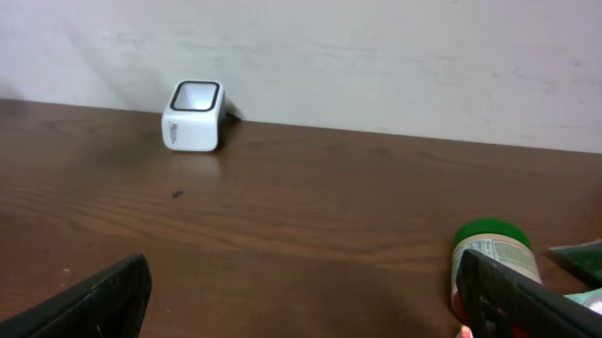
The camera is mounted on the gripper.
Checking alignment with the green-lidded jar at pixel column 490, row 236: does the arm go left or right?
Going by the photo, right.
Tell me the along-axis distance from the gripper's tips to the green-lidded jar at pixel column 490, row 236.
Looks like 5.9 in.
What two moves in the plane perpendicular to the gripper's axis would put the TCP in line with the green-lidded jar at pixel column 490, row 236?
The gripper should go 6.7 in right and 3.8 in down.
